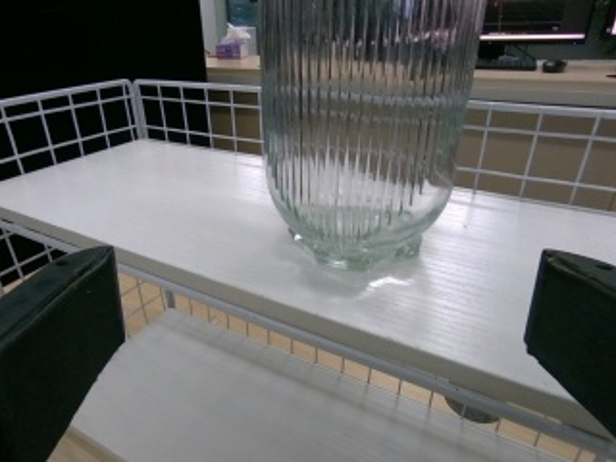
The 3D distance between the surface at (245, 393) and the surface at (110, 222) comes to 20.1 centimetres.
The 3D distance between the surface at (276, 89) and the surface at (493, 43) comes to 178.5 centimetres.
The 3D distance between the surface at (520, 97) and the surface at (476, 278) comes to 130.7 centimetres.
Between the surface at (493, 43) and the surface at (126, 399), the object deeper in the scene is the surface at (493, 43).
